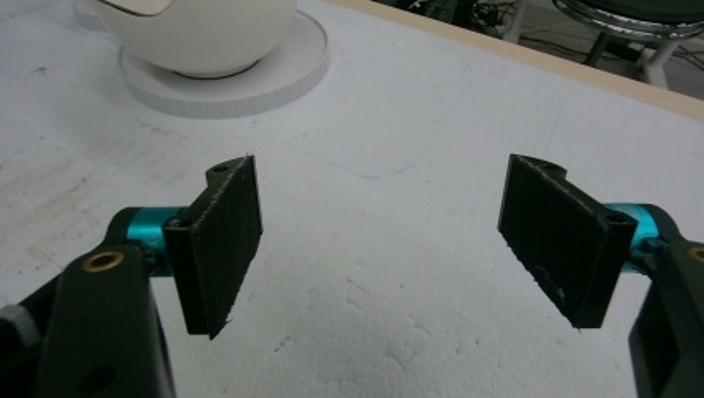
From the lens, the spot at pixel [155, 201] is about 0.205 meters away.
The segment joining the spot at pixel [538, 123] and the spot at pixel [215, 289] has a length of 0.266 meters.
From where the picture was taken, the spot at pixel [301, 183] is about 0.219 meters away.
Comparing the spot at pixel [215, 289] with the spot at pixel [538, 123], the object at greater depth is the spot at pixel [538, 123].
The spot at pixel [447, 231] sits 0.201 meters from the camera.
